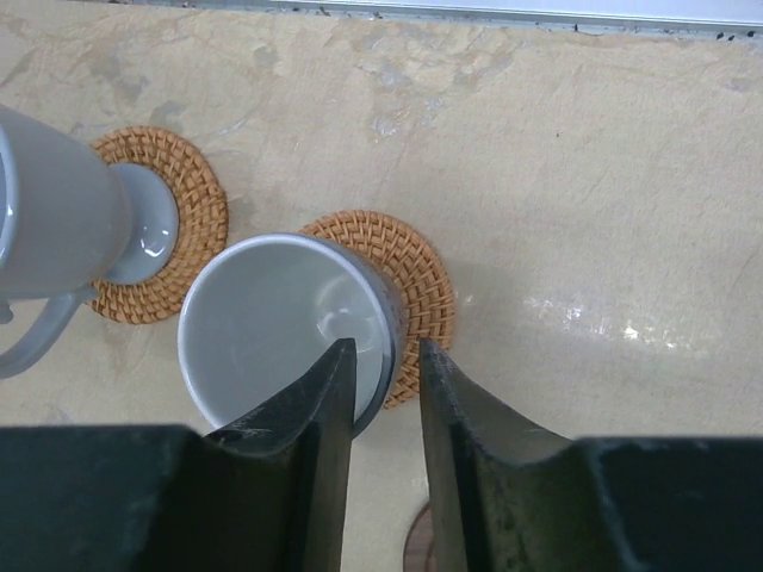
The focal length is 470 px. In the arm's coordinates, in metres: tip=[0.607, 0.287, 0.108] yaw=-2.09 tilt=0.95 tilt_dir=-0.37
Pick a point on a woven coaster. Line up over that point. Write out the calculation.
Woven coaster: pixel (152, 300)
Spot straight below the gripper: (386, 349)
Gap right in the image ≈ -0.147 m
Gap up in the image ≈ 0.019 m
Image right, in the arm's axes = (cos(yaw), sin(yaw)) = (cos(-2.09), sin(-2.09)) = (-0.496, -0.868)
Image up, in the arm's axes = (-sin(yaw), cos(yaw)) = (0.868, -0.496)
Move = gap right * image right + gap up * image up = -0.147 * (-0.496, -0.868) + 0.019 * (0.868, -0.496) = (0.089, 0.118) m
New position = tip + move = (0.607, 0.287) + (0.089, 0.118) = (0.696, 0.405) m
Distance to move = sqrt(0.089^2 + 0.118^2) = 0.148 m
Lined up before the move (within 0.02 m)? 0.148 >= 0.02, so no
